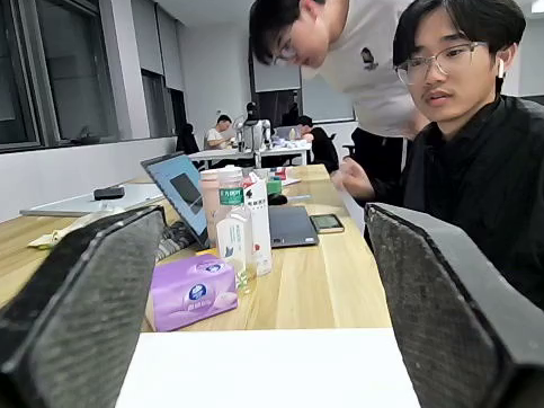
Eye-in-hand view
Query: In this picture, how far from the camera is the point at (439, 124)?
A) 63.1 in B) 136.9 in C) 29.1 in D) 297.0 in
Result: C
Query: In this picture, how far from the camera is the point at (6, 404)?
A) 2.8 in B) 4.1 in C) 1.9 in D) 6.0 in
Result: C
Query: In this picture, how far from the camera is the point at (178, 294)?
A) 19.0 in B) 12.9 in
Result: A
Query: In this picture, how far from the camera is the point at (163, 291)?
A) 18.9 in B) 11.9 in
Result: A
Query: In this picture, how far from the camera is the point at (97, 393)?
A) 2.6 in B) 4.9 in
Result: A
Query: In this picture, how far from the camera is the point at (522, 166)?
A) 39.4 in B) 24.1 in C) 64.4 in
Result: B
